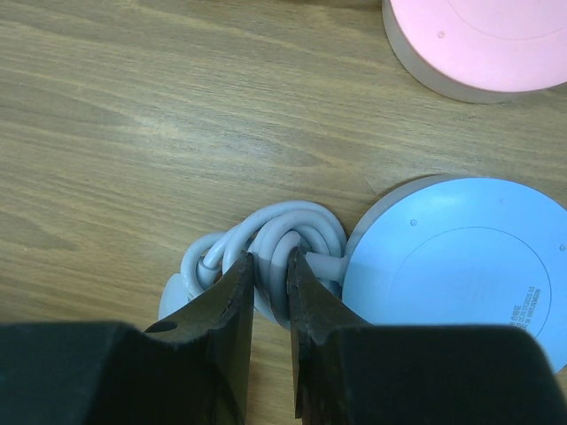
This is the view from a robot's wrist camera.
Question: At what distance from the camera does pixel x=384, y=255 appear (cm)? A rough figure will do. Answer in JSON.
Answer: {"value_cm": 14}

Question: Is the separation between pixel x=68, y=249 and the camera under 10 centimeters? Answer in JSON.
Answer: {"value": false}

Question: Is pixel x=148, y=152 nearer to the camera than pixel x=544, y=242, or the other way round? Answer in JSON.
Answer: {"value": "pixel x=544, y=242"}

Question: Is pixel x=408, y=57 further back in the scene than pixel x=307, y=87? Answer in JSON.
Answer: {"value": false}

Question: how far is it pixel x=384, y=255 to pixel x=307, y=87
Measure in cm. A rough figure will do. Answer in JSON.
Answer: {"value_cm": 9}

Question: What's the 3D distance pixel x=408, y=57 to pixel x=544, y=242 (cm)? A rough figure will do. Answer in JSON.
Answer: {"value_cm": 10}

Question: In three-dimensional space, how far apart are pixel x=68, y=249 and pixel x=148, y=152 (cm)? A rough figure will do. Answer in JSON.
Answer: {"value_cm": 8}

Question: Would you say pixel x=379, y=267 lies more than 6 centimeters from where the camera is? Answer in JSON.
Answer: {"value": true}

